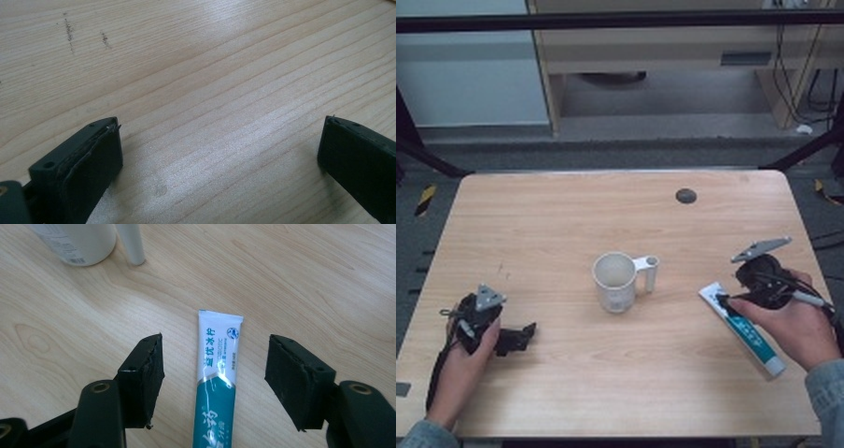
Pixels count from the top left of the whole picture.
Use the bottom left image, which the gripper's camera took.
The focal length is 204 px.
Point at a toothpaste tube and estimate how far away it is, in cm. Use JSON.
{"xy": [215, 378], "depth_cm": 18.0}
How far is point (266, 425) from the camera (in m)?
0.19
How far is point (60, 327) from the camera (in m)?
0.20
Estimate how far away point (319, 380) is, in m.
0.07
